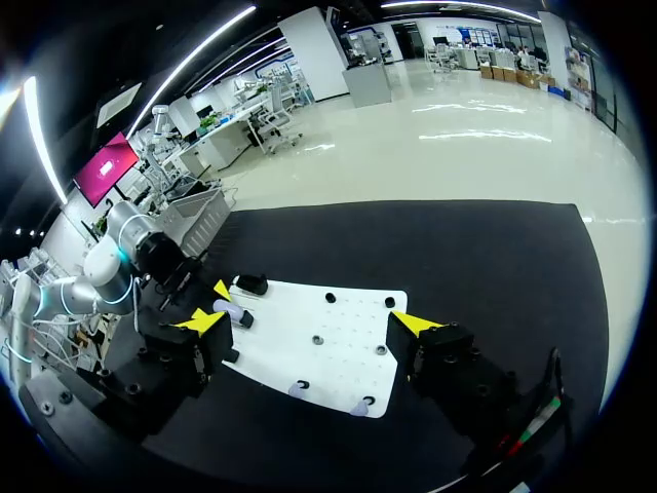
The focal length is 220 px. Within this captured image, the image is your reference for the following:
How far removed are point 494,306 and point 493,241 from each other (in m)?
0.103

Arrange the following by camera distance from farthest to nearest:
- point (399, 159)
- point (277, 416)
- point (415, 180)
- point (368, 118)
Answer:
1. point (368, 118)
2. point (399, 159)
3. point (415, 180)
4. point (277, 416)

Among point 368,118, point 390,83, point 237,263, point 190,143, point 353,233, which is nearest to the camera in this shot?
point 353,233

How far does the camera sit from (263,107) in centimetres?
319.7

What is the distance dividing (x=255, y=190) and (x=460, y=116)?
2805mm

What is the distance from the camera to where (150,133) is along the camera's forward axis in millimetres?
1824

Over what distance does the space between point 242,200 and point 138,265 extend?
7.586ft

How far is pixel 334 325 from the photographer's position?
0.263m

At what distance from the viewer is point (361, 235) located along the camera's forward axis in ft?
1.144

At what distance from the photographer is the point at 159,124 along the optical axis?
1.794 meters

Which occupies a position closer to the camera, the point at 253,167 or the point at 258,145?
the point at 253,167

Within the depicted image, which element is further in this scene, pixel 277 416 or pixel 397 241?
pixel 397 241

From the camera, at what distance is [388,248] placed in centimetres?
31.4

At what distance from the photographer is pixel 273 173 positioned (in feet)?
8.621

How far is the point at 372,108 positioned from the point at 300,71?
2405 millimetres

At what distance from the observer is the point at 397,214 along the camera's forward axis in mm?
350

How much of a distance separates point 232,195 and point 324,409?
2811mm

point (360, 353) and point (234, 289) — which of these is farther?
point (234, 289)

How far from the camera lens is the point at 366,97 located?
3246 mm

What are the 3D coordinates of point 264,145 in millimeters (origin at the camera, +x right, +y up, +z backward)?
(-925, 1684, -3532)

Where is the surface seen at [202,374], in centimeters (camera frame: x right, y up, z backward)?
(-4.5, -5.3, -6.5)

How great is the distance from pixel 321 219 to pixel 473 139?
2.211m

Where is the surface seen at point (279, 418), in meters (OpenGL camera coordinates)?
(-0.045, -0.219, -0.197)
